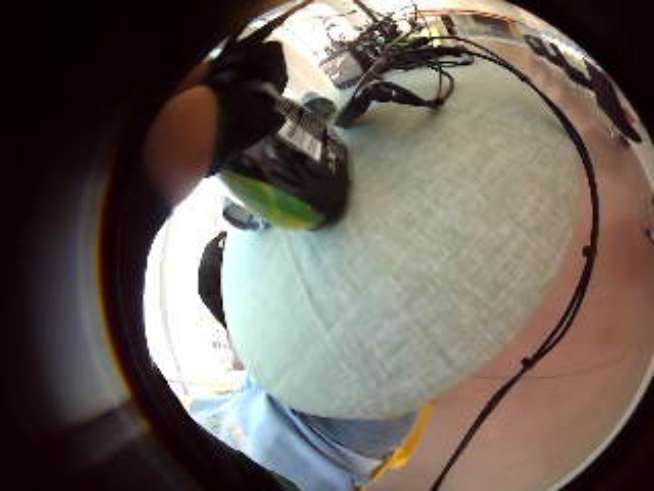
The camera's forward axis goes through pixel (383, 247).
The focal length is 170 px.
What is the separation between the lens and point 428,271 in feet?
0.30

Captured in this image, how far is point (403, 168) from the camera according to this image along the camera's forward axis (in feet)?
0.38

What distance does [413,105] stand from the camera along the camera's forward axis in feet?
0.35

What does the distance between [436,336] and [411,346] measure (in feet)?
0.05

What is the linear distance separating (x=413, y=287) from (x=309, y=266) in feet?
0.29

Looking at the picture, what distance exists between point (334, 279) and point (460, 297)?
0.09 m

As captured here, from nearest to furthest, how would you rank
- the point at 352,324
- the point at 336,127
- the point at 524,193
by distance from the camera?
1. the point at 524,193
2. the point at 352,324
3. the point at 336,127

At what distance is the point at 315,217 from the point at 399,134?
10.2 cm

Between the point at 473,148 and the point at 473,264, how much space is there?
0.268ft

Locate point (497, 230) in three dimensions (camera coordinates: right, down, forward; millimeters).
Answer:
(63, -10, 78)

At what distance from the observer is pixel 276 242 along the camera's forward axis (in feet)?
0.55

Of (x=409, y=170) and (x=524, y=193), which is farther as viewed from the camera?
(x=409, y=170)

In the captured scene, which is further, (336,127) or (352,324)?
(336,127)

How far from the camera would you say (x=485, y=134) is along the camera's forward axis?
3.57 inches

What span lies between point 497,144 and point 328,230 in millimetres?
148

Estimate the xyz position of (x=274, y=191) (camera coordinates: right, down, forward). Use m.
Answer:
(-0.070, -0.036, 0.090)

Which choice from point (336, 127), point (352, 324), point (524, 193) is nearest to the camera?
point (524, 193)

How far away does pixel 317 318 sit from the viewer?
0.12 m

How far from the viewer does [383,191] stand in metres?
0.12

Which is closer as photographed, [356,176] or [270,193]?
[270,193]

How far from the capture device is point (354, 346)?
9.8 centimetres

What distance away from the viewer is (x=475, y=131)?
0.10 metres

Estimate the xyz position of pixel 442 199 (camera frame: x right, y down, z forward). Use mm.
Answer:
(36, -30, 96)
